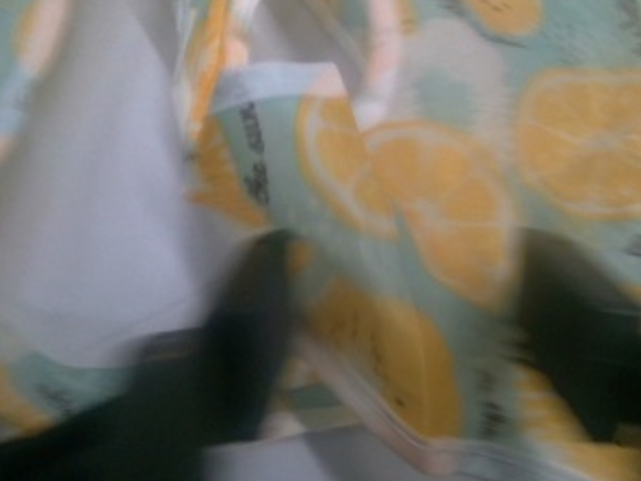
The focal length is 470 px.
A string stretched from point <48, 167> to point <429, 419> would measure 13.7 centimetres.
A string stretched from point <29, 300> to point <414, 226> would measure 11.0 centimetres.
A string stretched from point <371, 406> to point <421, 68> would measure 10.6 centimetres.
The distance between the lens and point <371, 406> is 9.4 centimetres.
